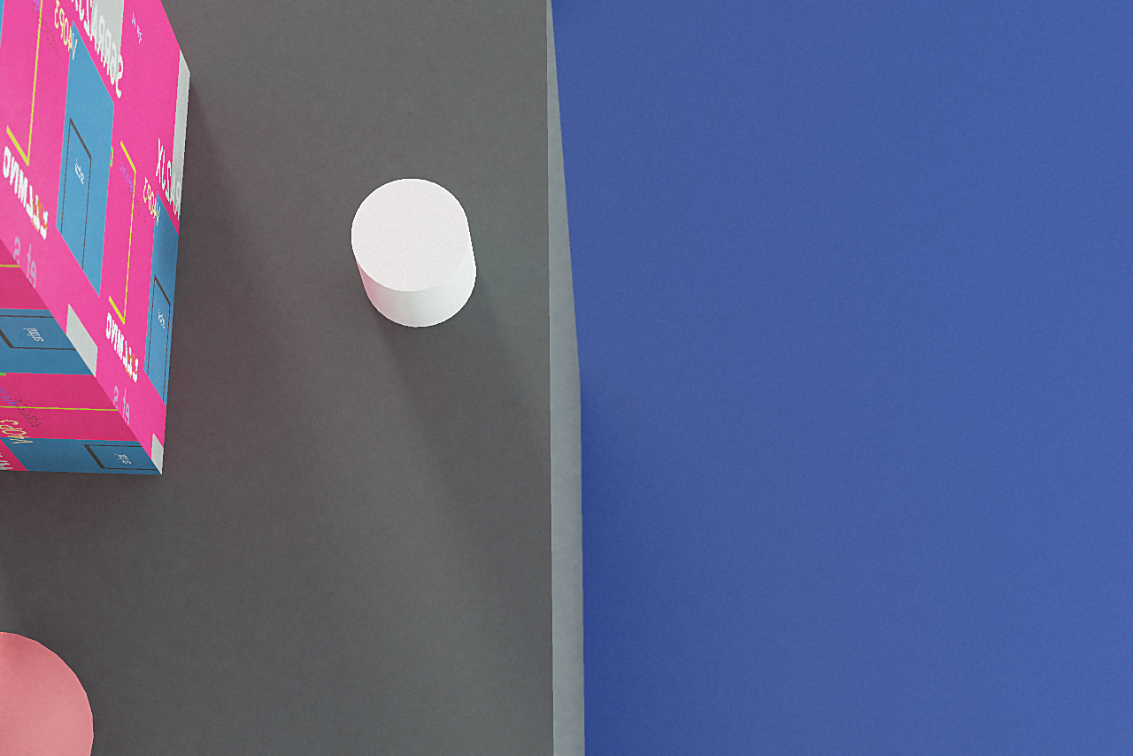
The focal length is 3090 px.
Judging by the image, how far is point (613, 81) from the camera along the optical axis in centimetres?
106.8

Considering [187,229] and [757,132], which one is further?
[757,132]

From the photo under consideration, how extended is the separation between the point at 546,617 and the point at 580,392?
1.361ft

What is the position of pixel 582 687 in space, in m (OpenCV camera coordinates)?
(0.005, 0.100, 0.996)

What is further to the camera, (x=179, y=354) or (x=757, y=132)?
(x=757, y=132)

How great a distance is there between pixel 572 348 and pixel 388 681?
0.949 ft

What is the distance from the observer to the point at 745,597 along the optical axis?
102.2cm

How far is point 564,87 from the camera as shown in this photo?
42.05 inches

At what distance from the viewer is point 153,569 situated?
0.631m

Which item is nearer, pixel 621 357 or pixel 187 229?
pixel 187 229

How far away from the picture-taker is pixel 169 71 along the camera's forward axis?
630 millimetres

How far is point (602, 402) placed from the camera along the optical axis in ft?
3.411

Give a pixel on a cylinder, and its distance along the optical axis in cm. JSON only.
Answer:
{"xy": [414, 252], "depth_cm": 61.9}

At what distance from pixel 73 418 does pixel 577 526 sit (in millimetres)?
370

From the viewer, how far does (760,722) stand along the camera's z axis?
1.011 m

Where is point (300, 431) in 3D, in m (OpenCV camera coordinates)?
(-0.055, 0.011, 0.637)

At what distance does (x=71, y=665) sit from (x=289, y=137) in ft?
0.394

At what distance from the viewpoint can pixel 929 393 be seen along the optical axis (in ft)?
3.405
